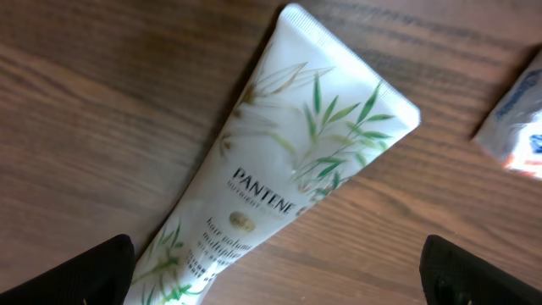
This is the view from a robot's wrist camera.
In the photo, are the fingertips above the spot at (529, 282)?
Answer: yes
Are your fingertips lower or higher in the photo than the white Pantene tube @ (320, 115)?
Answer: lower
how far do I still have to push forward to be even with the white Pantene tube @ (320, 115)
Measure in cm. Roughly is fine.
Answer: roughly 4 centimeters
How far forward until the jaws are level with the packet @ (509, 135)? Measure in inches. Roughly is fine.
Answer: roughly 2 inches
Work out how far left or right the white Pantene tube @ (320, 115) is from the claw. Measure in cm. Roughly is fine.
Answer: 2 centimeters right
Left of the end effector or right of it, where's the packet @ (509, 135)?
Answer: right
